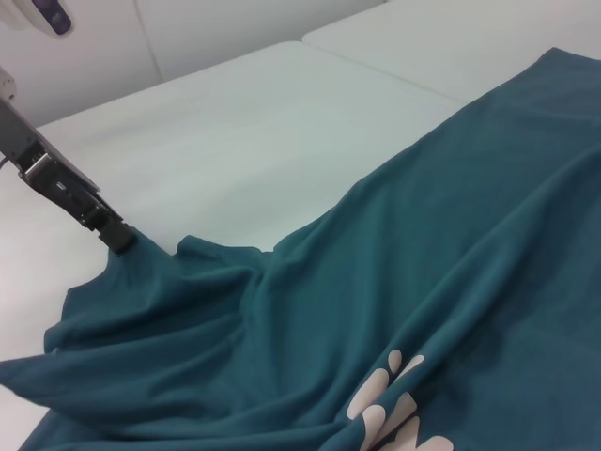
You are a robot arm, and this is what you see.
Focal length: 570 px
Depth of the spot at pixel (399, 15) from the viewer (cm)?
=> It's roughly 87.1 cm from the lens.
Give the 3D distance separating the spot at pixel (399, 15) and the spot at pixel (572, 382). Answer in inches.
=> roughly 27.6 in
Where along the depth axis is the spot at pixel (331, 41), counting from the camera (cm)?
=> 83.2 cm or so.
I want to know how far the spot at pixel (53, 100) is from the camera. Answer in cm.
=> That's 81.2 cm.
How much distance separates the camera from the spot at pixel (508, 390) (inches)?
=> 11.8 in or so.
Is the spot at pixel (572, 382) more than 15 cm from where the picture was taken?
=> Yes
